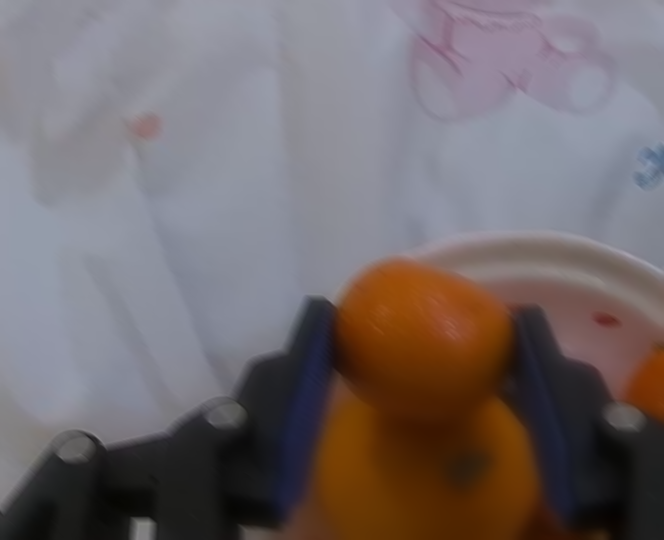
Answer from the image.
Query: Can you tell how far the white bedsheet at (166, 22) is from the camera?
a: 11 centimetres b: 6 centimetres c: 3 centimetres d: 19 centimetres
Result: d
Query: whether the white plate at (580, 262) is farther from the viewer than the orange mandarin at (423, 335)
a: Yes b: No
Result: a
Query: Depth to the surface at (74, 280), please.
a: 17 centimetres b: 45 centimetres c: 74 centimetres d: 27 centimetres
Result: a
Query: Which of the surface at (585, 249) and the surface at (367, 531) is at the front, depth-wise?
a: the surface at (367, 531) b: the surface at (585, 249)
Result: a
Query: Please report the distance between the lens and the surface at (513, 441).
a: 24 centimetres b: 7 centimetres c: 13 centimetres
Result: c
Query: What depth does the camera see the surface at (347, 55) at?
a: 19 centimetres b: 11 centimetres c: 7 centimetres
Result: a
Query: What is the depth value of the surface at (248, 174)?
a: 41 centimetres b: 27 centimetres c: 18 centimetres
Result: c
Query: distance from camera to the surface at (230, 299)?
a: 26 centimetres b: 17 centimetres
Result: b
